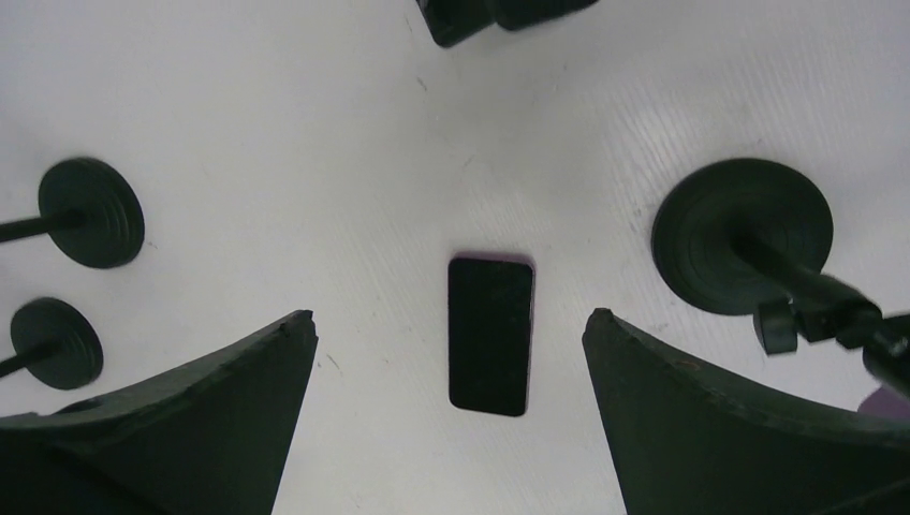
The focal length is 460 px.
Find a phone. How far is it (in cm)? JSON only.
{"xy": [490, 283], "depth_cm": 37.3}
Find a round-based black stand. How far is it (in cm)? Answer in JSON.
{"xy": [92, 222], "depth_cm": 44.6}
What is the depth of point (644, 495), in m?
0.104
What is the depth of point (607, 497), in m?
0.418
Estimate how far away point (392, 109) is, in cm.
36.1
